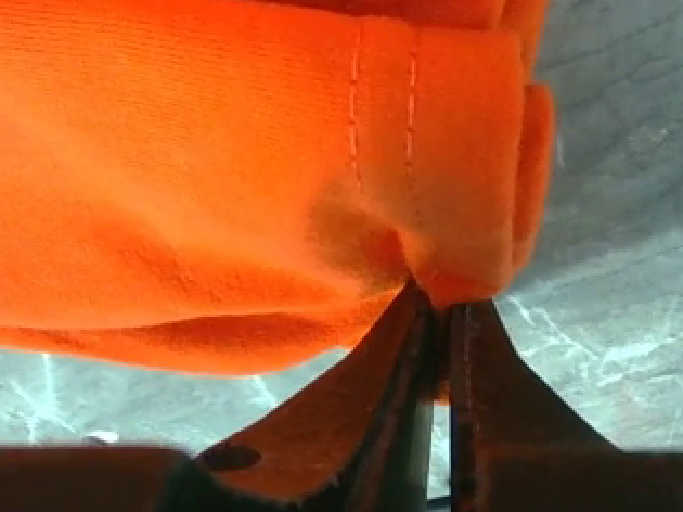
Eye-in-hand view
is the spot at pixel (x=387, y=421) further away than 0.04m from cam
Yes
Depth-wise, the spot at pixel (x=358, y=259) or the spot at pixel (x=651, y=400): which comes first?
The spot at pixel (x=358, y=259)
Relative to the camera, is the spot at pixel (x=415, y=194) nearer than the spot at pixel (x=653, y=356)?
Yes
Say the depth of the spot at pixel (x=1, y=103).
0.108m
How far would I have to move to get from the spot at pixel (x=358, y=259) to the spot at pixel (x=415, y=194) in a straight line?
0.022m
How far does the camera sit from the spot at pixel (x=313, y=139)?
0.101m
